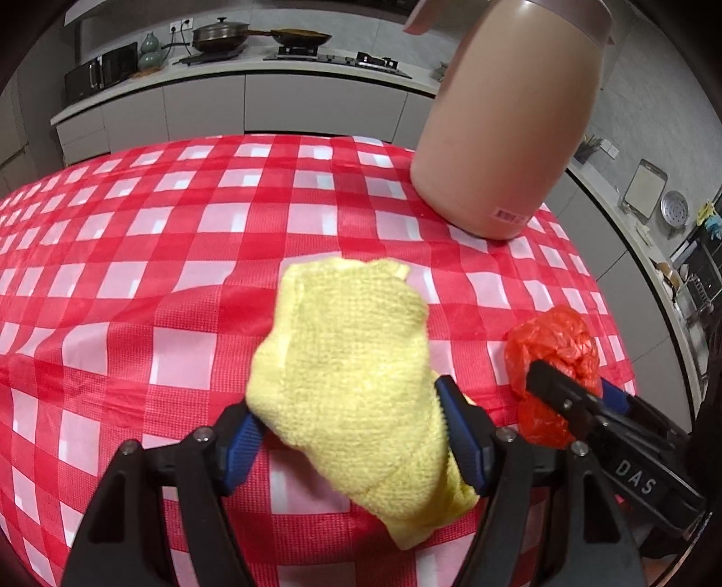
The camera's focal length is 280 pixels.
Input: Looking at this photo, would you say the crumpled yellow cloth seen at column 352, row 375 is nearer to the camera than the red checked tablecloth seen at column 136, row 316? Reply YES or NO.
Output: YES
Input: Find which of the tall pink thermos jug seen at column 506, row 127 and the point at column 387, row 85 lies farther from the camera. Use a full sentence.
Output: In terms of distance to the camera, between the tall pink thermos jug seen at column 506, row 127 and the point at column 387, row 85 the larger belongs to the point at column 387, row 85.
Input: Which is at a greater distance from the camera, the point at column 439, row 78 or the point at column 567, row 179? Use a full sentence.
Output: Of the pair the point at column 439, row 78 and the point at column 567, row 179, the one farther out is the point at column 439, row 78.
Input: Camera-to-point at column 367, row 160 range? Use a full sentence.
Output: The z-distance from the camera to the point at column 367, row 160 is 251 millimeters.
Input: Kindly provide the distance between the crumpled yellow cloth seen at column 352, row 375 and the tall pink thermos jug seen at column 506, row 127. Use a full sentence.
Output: Going straight from the crumpled yellow cloth seen at column 352, row 375 to the tall pink thermos jug seen at column 506, row 127 covers 184 millimeters.
